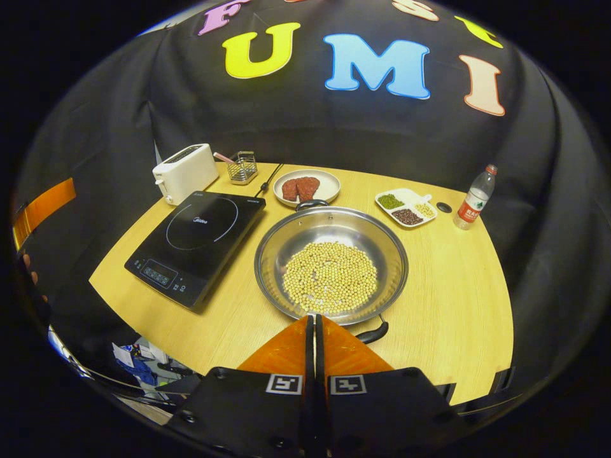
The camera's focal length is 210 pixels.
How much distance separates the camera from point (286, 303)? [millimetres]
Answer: around 314 mm
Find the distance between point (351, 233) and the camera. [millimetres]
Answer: around 426 mm
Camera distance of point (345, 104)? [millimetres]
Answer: around 557 mm
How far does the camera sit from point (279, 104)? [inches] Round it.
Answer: around 24 in
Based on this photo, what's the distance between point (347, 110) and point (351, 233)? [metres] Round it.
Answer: around 0.49 m
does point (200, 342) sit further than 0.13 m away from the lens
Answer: yes
